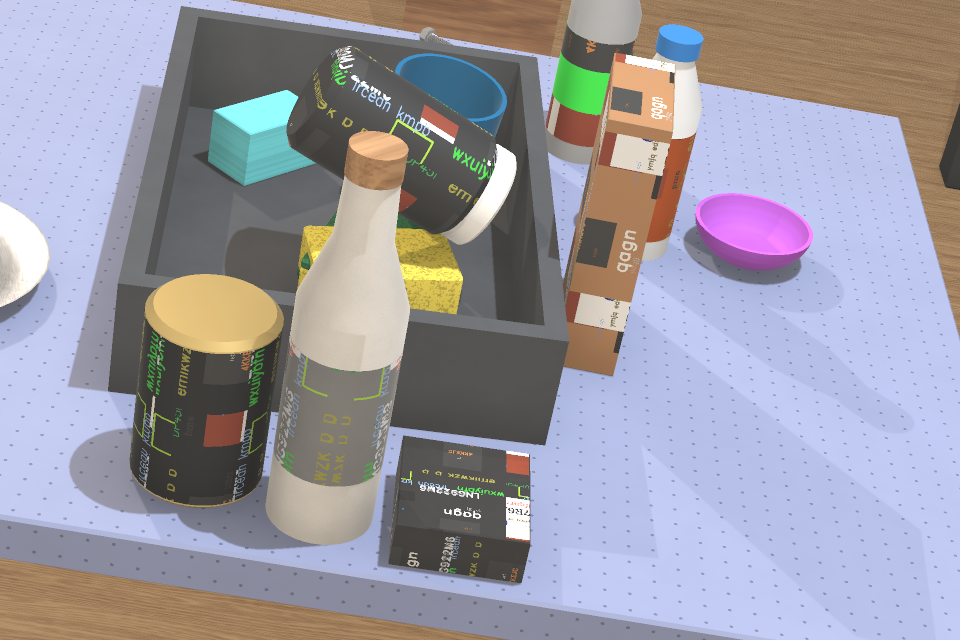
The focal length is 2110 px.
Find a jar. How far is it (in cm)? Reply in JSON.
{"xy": [437, 139], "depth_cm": 129.1}
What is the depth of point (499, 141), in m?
1.56
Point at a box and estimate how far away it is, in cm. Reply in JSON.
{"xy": [617, 209], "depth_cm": 127.1}
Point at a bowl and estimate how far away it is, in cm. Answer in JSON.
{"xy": [752, 231], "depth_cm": 151.6}
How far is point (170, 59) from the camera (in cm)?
143.5
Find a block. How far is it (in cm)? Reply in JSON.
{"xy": [255, 139], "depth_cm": 143.6}
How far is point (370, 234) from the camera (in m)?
1.06
